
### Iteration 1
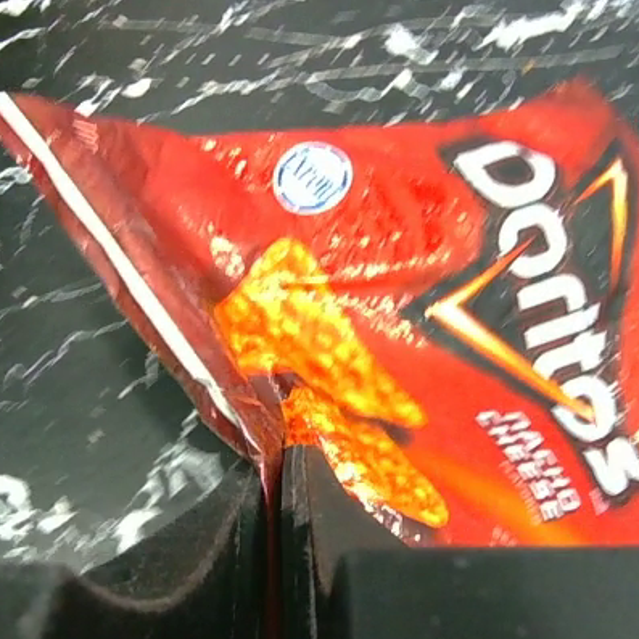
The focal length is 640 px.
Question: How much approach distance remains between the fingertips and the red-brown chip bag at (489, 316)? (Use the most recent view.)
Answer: 0.066m

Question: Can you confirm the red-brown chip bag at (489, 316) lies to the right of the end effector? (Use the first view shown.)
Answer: Yep


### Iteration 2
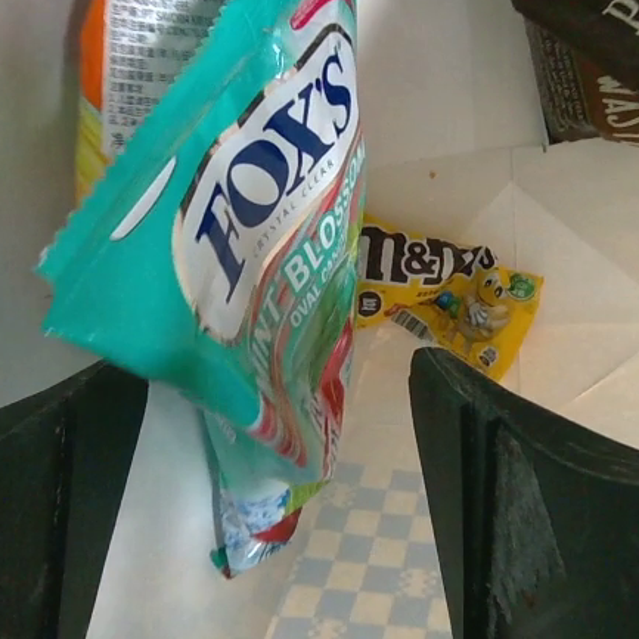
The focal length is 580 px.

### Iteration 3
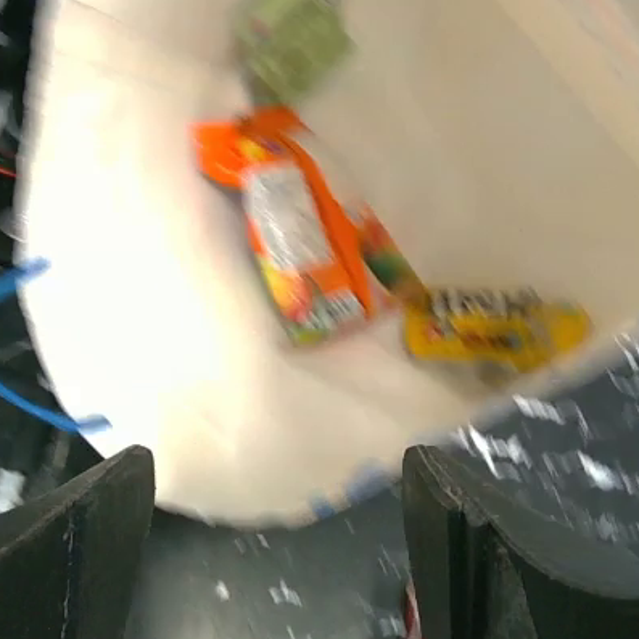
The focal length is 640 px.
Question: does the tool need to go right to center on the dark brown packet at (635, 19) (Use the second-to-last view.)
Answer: Yep

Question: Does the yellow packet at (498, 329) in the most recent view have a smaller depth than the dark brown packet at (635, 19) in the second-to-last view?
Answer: Nope

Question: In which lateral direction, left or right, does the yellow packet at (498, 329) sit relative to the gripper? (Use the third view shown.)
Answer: Right

